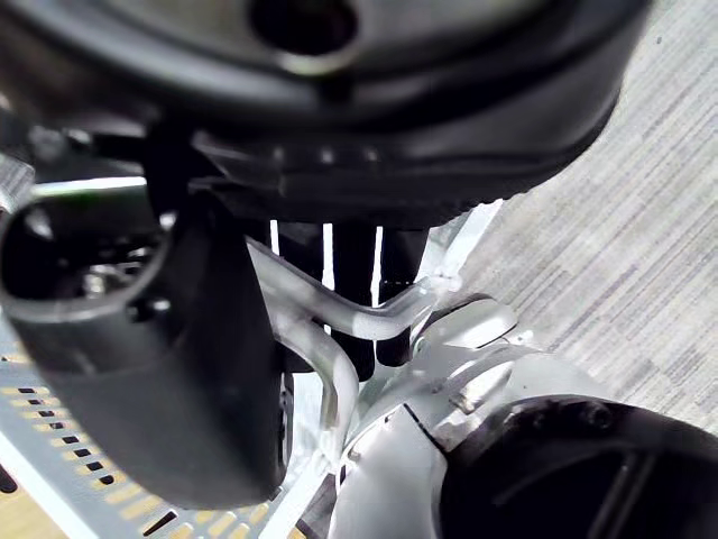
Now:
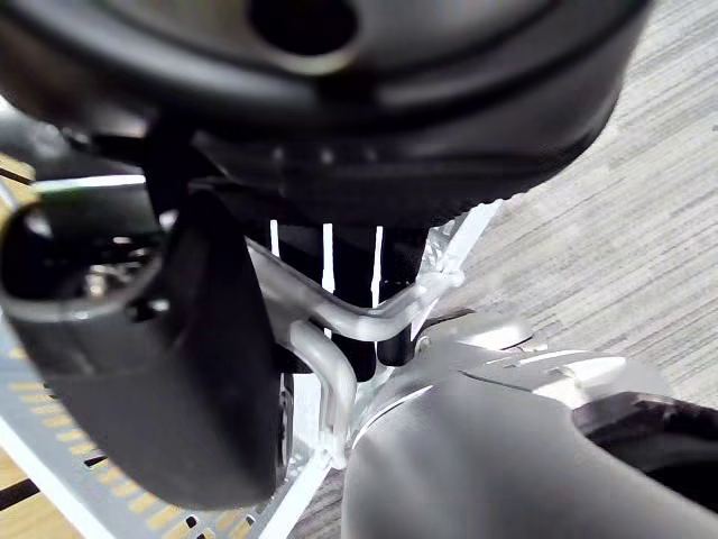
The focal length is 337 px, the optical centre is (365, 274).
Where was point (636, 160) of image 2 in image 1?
hidden
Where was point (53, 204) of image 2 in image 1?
on the gripper
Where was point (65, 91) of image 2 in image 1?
on the gripper
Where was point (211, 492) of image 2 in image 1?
on the gripper
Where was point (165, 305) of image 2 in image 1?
on the gripper
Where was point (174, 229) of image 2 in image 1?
on the gripper
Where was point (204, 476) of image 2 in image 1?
on the gripper
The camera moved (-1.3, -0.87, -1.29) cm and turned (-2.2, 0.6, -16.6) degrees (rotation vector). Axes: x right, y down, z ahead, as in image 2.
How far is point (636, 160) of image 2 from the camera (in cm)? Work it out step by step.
Match in image 1: hidden, so can't triangulate
Depth by eye ≈ 61.4 cm
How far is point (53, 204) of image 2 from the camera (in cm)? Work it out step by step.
Match in image 1: it moves with the camera, so can't triangulate
Depth by eye ≈ 4.5 cm
